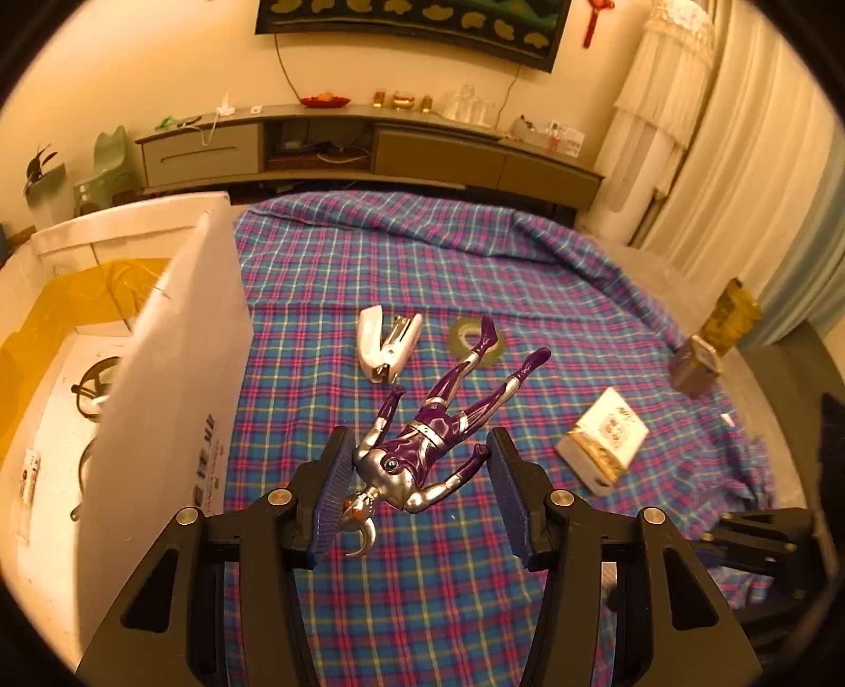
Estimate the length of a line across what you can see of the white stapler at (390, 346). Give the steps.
Physical size ≈ 3.9 cm
Endpoints: (358, 339), (412, 351)
Apparent size = √((412 - 358)² + (351 - 339)²) = 55 px
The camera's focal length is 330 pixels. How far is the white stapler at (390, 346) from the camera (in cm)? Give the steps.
Depth = focal length × physical size / apparent size = 330 × 3.9 / 55 = 23.4 cm
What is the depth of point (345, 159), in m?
1.213
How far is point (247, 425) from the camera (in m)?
0.188
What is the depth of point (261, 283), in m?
0.277
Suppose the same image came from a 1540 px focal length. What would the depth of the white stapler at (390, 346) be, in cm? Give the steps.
Depth = focal length × physical size / apparent size = 1540 × 3.9 / 55 = 109.2 cm
